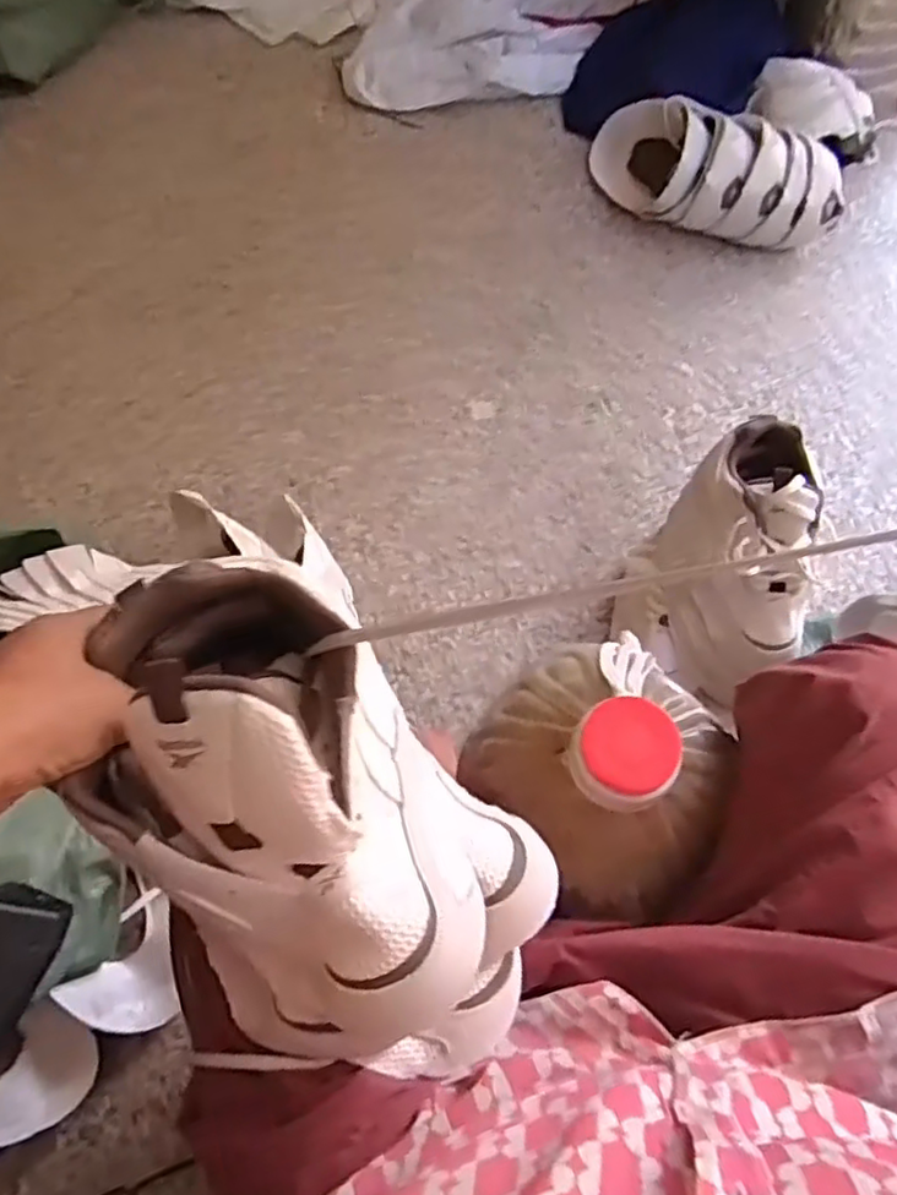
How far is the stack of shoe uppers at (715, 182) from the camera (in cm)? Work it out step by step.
Edges: (591, 142), (843, 210)
True size ≈ 37.7 cm
Size in pixels = √((843 - 591)² + (210 - 142)²) = 261 px
Focal length ≈ 790 px
Depth = focal length · true size / size in pixels = 790 · 37.7 / 261 = 114.1 cm
